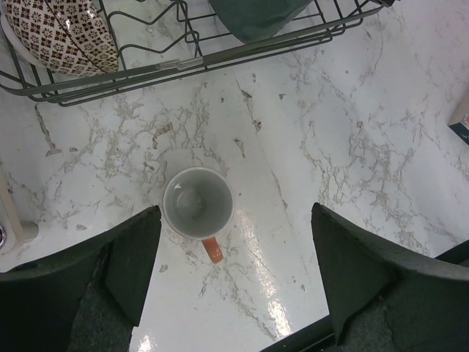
In the camera image, if the gripper moves a little to the right, is it moving toward or away from the cup? -> Away from
With the camera turning rightward, would whatever is at the centre of the current view leave the shot earlier or later than the small patterned bowl near 66,34? -> Later
If I push the small patterned bowl near 66,34 from its left side, will it move toward the centre or away from the centre of the photo? -> Toward the centre
